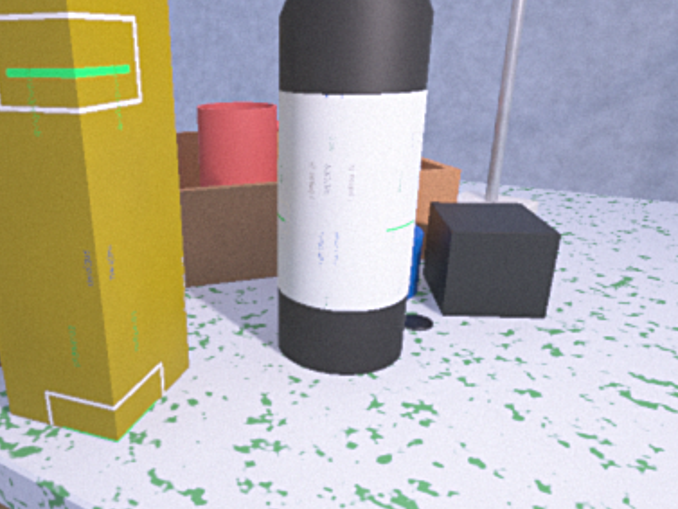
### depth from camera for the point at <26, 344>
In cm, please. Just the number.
25.3

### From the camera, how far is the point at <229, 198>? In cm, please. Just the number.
42.6

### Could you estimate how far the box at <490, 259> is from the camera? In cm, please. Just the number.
39.6

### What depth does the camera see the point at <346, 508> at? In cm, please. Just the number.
23.4

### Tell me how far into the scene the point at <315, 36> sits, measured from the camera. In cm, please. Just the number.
27.4

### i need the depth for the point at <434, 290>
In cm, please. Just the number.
43.5

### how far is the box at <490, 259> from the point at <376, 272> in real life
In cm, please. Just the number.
11.4

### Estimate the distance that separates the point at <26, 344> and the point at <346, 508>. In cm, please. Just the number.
16.0

